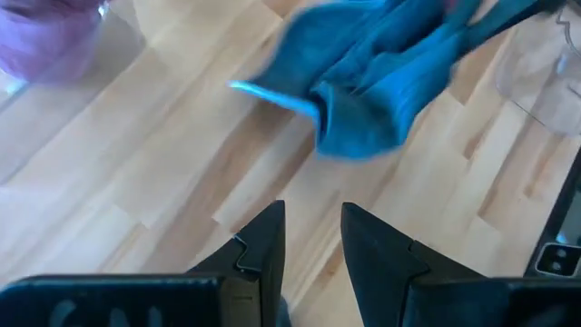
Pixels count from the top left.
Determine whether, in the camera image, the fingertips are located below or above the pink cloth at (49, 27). below
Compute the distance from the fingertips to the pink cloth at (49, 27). 27.9cm
